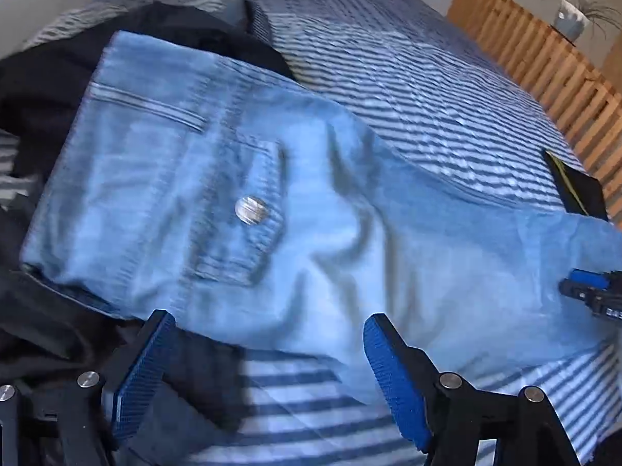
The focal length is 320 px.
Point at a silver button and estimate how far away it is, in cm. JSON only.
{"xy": [251, 208], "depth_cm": 23.7}
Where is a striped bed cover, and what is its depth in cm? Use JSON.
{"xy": [397, 59], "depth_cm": 55.4}
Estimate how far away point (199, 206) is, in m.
0.226
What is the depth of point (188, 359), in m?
0.212
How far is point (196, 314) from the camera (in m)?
0.209
